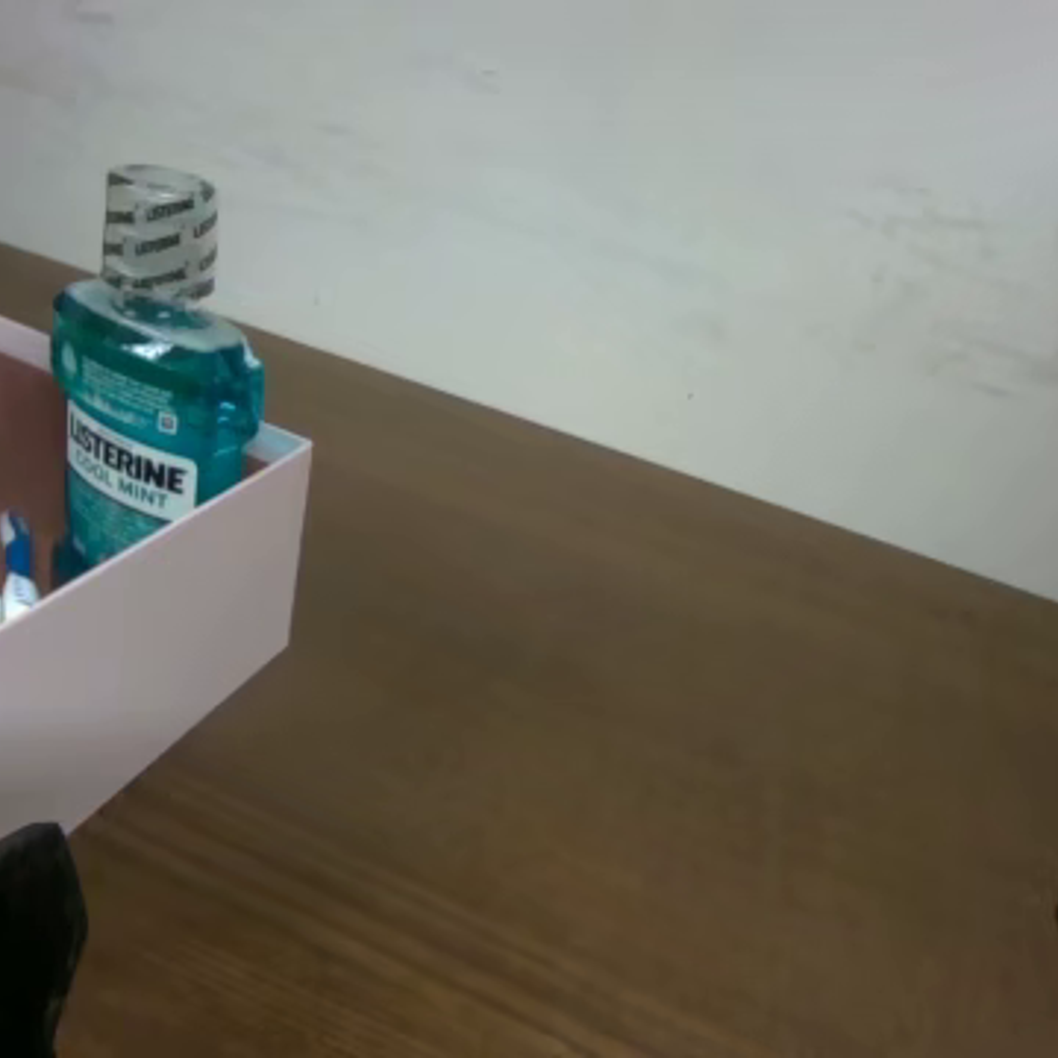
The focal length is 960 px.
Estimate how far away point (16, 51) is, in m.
0.650
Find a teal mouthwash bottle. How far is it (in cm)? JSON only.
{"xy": [151, 362], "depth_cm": 29.0}
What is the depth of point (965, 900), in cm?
35.3
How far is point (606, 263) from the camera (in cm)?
59.9
